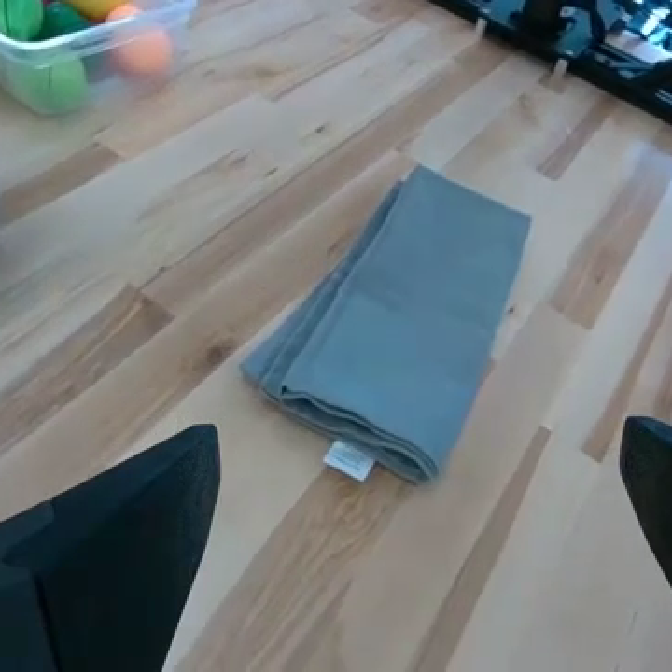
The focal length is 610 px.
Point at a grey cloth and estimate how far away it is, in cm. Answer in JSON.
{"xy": [370, 363], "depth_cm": 36.2}
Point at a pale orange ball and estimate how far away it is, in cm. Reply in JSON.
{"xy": [142, 56], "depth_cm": 49.0}
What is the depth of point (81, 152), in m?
0.450
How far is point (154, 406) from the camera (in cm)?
33.9
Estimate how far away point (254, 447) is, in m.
0.336
